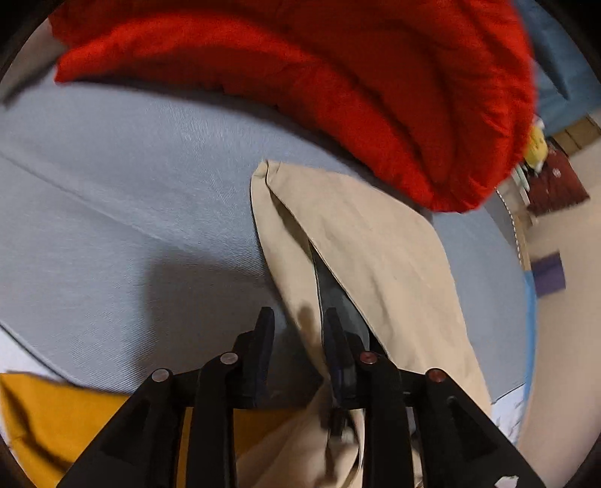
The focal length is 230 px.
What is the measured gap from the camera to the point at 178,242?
0.145 metres

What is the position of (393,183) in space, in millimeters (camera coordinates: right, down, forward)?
(103, -79, 231)

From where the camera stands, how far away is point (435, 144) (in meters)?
0.172

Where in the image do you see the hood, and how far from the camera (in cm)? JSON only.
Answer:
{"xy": [375, 254], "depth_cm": 16.0}

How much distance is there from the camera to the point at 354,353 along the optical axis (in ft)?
0.275

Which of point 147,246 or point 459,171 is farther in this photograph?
point 459,171

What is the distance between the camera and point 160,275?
0.439 ft

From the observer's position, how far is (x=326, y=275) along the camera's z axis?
16.4cm

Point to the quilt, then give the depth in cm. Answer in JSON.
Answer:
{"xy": [338, 75], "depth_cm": 14.3}

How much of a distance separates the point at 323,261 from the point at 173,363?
0.126 metres

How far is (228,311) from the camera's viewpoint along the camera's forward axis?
0.490 ft

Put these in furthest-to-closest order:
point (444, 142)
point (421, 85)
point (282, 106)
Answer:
point (282, 106) > point (444, 142) > point (421, 85)

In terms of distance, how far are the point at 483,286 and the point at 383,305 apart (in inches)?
14.56

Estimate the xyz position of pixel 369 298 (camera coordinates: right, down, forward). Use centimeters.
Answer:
(4.6, 2.8, 14.5)

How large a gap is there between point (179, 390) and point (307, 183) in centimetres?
16.5

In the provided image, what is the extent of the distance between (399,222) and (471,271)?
0.248 m

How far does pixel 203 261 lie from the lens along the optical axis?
150mm

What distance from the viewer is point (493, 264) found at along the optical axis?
0.421 metres

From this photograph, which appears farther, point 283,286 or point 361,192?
point 361,192
